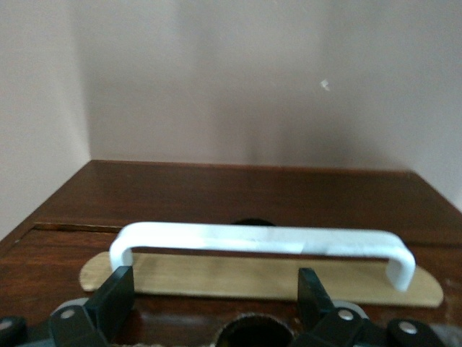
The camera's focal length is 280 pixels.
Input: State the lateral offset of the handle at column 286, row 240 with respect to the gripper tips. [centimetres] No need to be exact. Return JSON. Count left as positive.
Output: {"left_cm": -4}
